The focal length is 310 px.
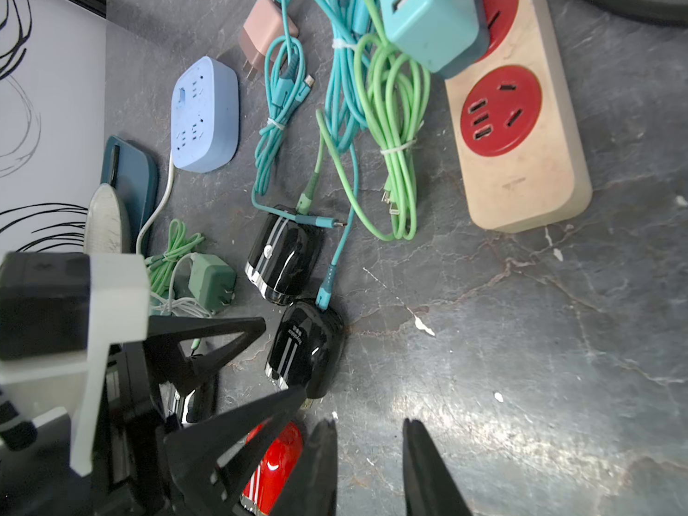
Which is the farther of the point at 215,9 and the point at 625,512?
the point at 215,9

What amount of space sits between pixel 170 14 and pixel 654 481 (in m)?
0.649

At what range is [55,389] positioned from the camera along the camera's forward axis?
14.0 centimetres

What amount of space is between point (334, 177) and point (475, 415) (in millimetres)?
182

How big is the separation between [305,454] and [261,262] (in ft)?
0.613

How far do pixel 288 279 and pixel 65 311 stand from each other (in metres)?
0.132

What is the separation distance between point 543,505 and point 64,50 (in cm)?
96.4

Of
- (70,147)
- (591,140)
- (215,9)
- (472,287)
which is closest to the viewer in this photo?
(591,140)

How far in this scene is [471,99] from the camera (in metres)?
0.145

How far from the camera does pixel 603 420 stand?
0.134 metres

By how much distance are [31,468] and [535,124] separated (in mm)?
267

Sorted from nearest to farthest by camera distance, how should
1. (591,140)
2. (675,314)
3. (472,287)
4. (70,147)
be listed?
(675,314), (591,140), (472,287), (70,147)

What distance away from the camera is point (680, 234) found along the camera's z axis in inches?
4.65

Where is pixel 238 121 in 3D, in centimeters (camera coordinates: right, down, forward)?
(-10.8, -13.2, 33.4)

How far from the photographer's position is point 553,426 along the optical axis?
14.7 centimetres

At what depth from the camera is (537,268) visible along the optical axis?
0.153 meters

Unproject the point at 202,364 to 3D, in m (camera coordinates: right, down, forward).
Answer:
(-0.106, 0.075, 0.246)

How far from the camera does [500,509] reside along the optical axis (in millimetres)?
162

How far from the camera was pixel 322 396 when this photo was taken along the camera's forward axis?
231 millimetres

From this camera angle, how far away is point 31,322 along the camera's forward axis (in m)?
0.124

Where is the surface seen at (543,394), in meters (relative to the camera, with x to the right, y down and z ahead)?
(0.102, 0.065, 0.150)

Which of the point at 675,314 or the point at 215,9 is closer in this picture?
the point at 675,314

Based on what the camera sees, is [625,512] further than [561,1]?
No
